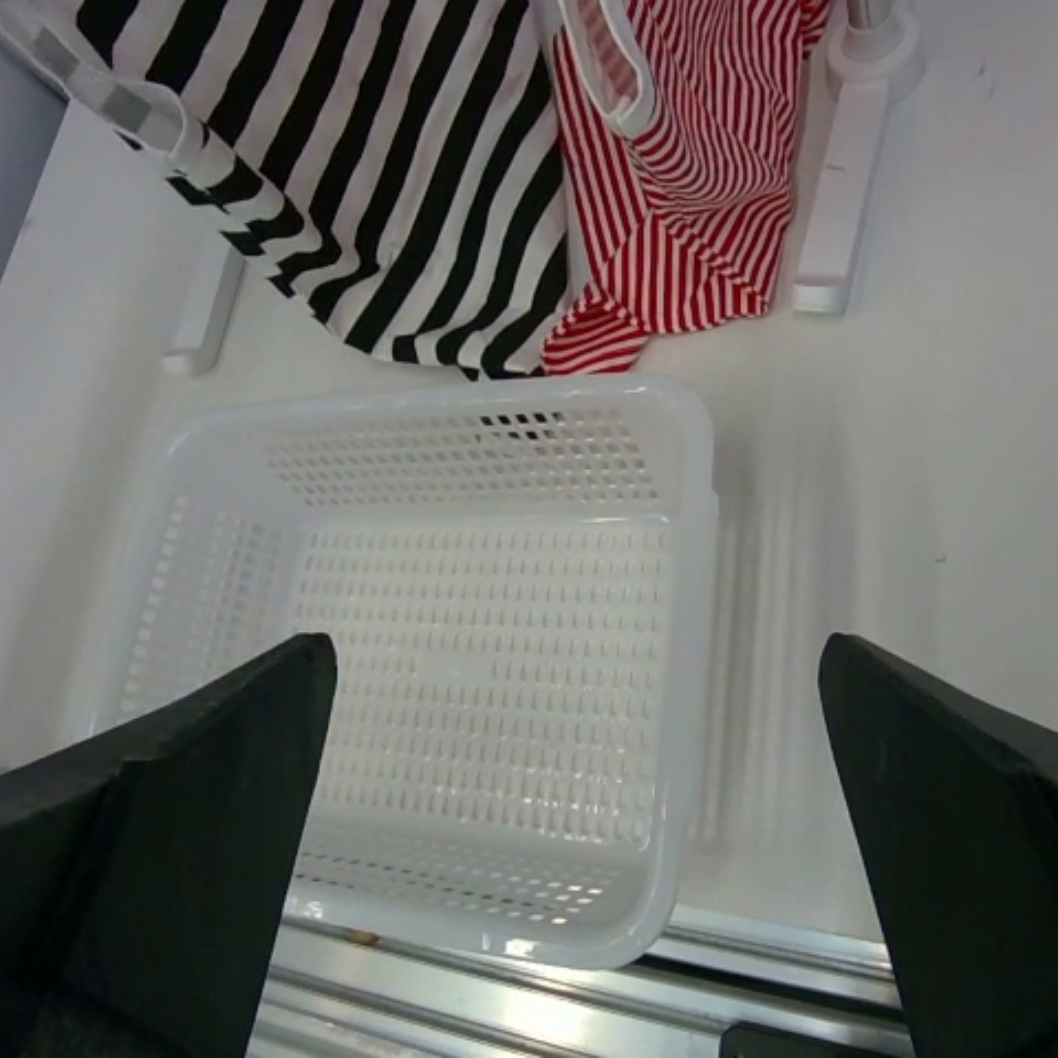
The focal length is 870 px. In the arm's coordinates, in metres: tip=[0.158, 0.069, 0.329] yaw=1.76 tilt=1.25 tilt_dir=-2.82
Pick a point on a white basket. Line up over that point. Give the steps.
White basket: at (494, 545)
Where the gripper would land: (819, 785)
Offset right in the image ~ -0.182 m
Offset up in the image ~ 0.150 m
Image right, in the arm's axes = (cos(yaw), sin(yaw)) = (cos(1.76), sin(1.76)) = (-0.188, 0.982)
Image up, in the arm's axes = (-sin(yaw), cos(yaw)) = (-0.982, -0.188)
Move = offset right * image right + offset up * image up = -0.182 * (-0.188, 0.982) + 0.150 * (-0.982, -0.188) = (-0.113, -0.207) m
Goal = tip + move = (0.158, 0.069) + (-0.113, -0.207) = (0.045, -0.138) m
Distance to move = sqrt((-0.113)**2 + (-0.207)**2) = 0.236 m
Already lined up (within 0.02 m)? 0.236 >= 0.02, so no
